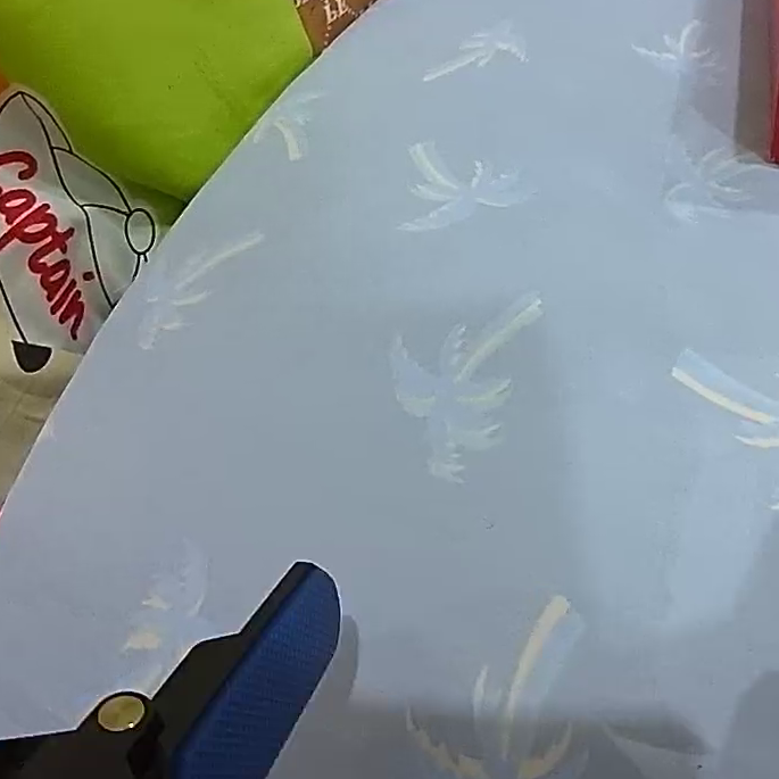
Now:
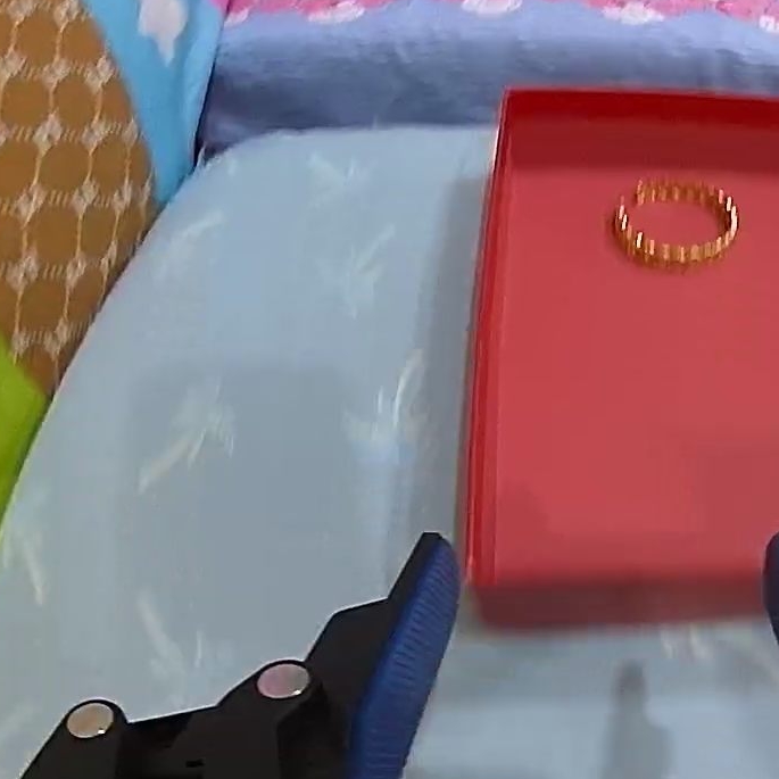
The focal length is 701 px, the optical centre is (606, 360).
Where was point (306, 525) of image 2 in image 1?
[599, 101]
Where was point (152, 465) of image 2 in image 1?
[439, 70]
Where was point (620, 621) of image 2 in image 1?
out of view
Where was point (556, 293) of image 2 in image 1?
out of view
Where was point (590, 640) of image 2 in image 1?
out of view
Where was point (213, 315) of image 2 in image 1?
out of view
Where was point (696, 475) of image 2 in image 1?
out of view
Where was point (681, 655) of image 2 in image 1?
out of view
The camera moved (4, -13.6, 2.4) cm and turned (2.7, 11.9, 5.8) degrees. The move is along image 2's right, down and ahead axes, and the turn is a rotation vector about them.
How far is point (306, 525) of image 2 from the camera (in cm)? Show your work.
In image 1: (599, 101)
Lens distortion: too large to triangulate
Estimated depth ~ 21.8 cm
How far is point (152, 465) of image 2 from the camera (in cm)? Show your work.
In image 1: (439, 70)
Lens distortion: too large to triangulate
Estimated depth ~ 22.4 cm
